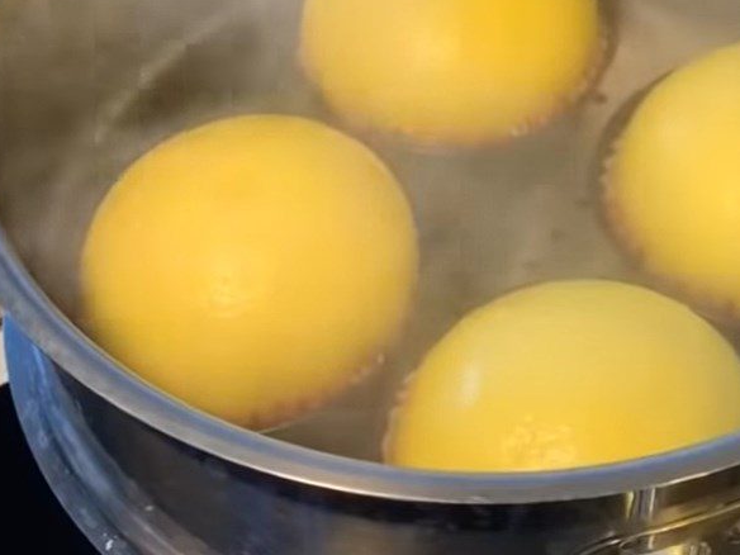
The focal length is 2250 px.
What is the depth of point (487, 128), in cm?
61.9
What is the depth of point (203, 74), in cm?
66.0
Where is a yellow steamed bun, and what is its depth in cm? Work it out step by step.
Position in the image: (568, 383)
Edges: (397, 406), (739, 360)
Size in pixels = √((739 − 397)² + (406 − 360)²) = 345 px
Real size ≈ 7.8 cm
Depth = focal length × real size / size in pixels = 2250 × 7.8 / 345 = 50.9 cm
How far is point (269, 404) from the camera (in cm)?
54.2
